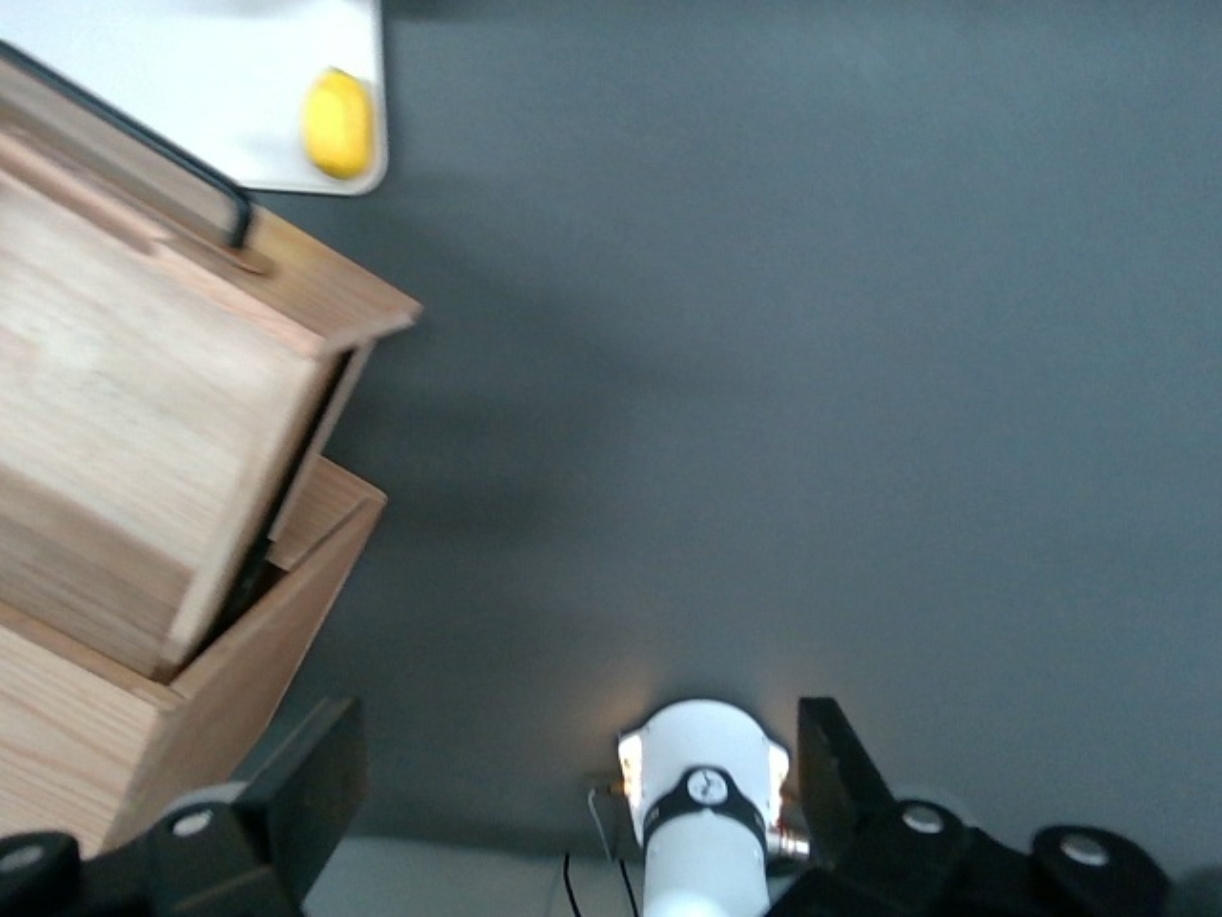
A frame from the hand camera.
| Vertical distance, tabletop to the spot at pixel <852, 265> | 0.0 cm. |
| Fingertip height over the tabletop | 54.0 cm. |
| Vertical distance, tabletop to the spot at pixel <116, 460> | 27.5 cm. |
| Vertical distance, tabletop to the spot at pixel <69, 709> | 34.7 cm. |
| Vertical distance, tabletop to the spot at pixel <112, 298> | 27.4 cm. |
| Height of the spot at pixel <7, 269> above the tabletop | 27.3 cm. |
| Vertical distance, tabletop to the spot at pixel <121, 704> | 34.7 cm. |
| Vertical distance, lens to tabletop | 66.3 cm. |
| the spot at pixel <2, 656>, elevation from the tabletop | 34.6 cm. |
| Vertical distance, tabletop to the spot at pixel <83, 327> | 27.2 cm. |
